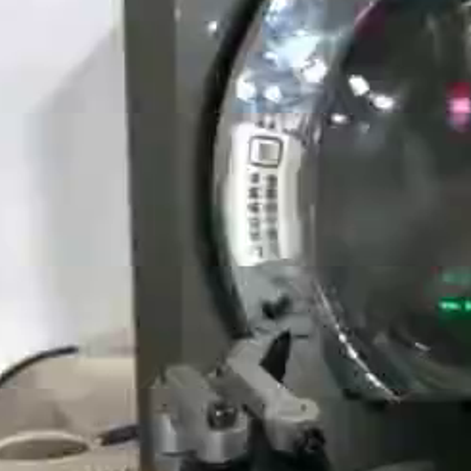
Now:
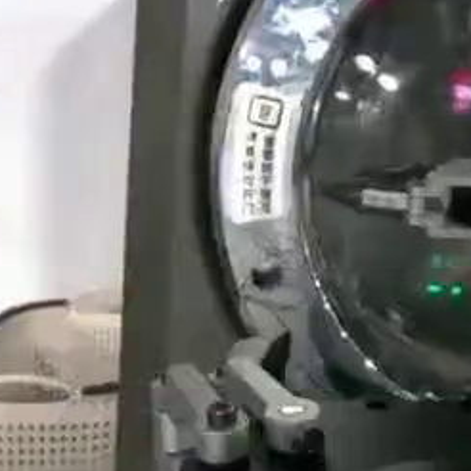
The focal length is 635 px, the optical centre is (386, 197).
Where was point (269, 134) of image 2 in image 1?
[270, 174]
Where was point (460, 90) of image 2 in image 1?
[456, 104]
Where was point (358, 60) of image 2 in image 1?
[354, 86]
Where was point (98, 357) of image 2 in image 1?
[114, 404]
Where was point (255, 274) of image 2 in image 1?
[266, 307]
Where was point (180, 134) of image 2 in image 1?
[181, 180]
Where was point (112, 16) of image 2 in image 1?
[97, 58]
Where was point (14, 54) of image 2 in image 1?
[2, 105]
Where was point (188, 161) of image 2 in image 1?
[191, 207]
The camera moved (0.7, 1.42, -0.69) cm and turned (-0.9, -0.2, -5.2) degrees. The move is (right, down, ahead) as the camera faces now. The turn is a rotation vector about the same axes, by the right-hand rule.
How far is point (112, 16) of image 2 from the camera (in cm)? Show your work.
Same point in image 1: (97, 58)
Lens distortion: small
Corrected for the turn = (97, 58) rotated by (0.9, 0.2, 5.2) degrees = (113, 22)
Parallax in y = 22 - 16 = 6 px, too small to triangulate
Depth ~ 121.4 cm
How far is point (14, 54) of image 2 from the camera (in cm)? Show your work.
Same point in image 1: (2, 105)
Lens distortion: small
Corrected for the turn = (2, 105) rotated by (0.9, 0.2, 5.2) degrees = (14, 61)
Parallax in y = 61 - 54 = 7 px, too small to triangulate
Depth ~ 119.3 cm
